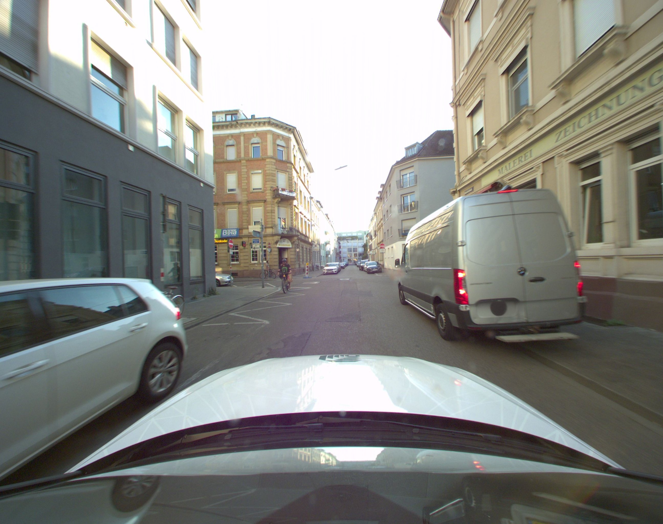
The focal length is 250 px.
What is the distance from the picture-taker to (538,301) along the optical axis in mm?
3887

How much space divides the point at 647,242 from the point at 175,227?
13248mm

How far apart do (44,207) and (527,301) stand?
9575 millimetres

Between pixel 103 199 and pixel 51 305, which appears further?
pixel 103 199

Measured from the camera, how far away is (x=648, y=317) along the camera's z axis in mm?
4368

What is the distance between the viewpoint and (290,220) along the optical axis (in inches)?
1094

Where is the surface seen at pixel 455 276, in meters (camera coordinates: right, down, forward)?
(1.97, 0.25, 4.12)

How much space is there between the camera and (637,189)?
5.03 metres

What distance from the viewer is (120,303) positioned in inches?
102

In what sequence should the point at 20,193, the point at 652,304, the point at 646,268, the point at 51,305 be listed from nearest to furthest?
1. the point at 51,305
2. the point at 652,304
3. the point at 646,268
4. the point at 20,193

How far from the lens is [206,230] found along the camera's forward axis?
1128 centimetres

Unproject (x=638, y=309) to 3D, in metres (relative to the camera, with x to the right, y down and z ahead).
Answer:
(5.51, 0.89, 4.52)

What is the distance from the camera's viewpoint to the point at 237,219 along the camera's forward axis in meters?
26.8

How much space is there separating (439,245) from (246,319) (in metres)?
5.24

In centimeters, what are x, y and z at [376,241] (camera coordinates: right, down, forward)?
(864, -407, 5317)

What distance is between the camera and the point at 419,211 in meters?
25.4

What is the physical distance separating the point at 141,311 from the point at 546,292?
5527 mm

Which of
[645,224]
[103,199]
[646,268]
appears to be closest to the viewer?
[646,268]

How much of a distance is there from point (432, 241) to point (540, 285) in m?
1.90

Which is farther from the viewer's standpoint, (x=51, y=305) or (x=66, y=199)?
(x=66, y=199)

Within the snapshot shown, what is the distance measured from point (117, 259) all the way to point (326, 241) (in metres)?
56.4

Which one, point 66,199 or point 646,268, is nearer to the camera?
point 646,268

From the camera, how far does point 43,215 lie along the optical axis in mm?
5295
